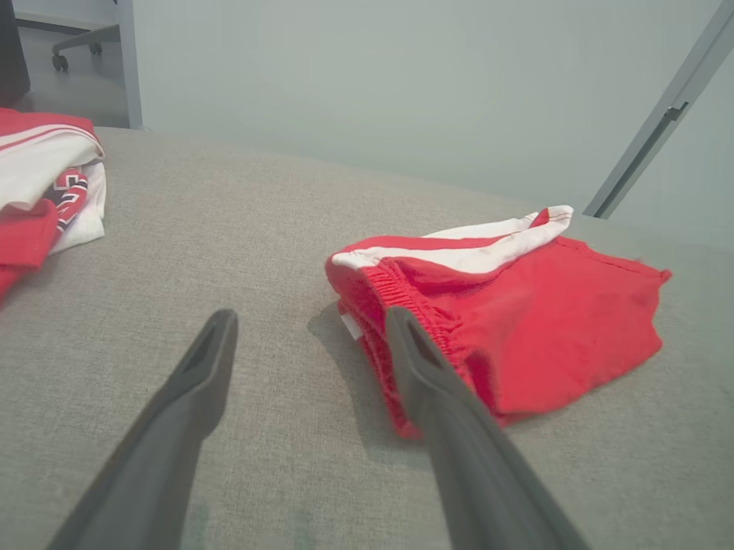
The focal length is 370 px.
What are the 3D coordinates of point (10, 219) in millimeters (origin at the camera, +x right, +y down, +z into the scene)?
(-224, -36, 208)

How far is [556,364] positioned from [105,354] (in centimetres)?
26.9

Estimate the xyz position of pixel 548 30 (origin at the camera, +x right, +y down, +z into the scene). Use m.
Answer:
(0.306, -0.416, 0.681)

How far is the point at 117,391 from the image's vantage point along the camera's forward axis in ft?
0.583

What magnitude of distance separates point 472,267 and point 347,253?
0.103 meters

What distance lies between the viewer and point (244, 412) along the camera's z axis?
0.620ft

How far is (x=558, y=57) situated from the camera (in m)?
0.709

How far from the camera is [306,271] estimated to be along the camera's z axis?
27.9cm

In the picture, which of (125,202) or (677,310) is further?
(677,310)

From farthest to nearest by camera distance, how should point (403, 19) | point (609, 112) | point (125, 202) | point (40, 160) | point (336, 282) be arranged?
1. point (609, 112)
2. point (403, 19)
3. point (125, 202)
4. point (40, 160)
5. point (336, 282)

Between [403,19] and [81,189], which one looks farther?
[403,19]

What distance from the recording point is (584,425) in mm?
241

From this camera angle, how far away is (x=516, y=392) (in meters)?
0.215

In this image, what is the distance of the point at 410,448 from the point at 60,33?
328.2 cm

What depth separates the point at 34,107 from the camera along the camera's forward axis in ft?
4.496

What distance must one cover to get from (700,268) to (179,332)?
57.6 centimetres

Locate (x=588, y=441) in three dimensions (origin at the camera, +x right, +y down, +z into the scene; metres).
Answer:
(0.132, 0.100, 0.234)

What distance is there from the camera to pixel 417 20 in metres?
0.661

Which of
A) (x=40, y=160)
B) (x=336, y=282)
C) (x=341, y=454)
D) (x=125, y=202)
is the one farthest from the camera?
(x=125, y=202)

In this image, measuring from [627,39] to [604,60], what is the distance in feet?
0.143

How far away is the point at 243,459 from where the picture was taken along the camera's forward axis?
174mm

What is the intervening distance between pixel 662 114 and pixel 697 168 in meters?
0.166

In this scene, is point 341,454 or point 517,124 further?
point 517,124
